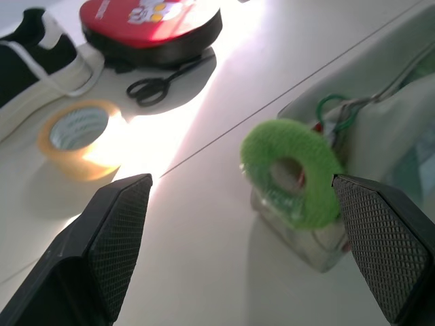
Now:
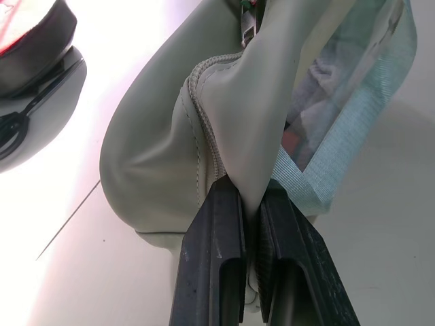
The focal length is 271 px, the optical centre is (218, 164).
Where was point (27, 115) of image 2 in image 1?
[169, 82]
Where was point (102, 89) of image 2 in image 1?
[227, 80]
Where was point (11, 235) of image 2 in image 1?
[147, 156]
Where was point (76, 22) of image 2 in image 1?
[222, 28]
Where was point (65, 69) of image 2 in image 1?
[202, 58]
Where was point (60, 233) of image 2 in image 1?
[181, 165]
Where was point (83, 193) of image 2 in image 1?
[201, 145]
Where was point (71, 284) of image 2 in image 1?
[184, 198]
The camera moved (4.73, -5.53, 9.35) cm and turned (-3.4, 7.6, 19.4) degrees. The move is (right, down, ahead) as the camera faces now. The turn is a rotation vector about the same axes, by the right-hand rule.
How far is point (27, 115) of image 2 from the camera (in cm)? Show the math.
Match in image 1: (169, 82)
Lens distortion: small
Without the rotation = (169, 82) rotated by (3.4, -7.6, -19.4) degrees = (101, 89)
Parallax in x = 101 - 27 = 74 px
Pixels from centre = 101 - 218 = -117 px
Depth = (focal length * move right - pixels from centre * move ahead) / parallax = (271 * 4.73 - (-117) * 9.35) / 74 = (1281.83 - (-1093.95)) / 74 = 2375.78 / 74 = 32.1 cm
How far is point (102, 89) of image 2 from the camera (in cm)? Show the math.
Match in image 1: (227, 80)
Lens distortion: small
Without the rotation = (227, 80) rotated by (3.4, -7.6, -19.4) degrees = (159, 69)
Parallax in x = 159 - 102 = 57 px
Pixels from centre = 159 - 218 = -59 px
Depth = (focal length * move right - pixels from centre * move ahead) / parallax = (271 * 4.73 - (-59) * 9.35) / 57 = (1281.83 - (-551.65)) / 57 = 1833.48 / 57 = 32.2 cm
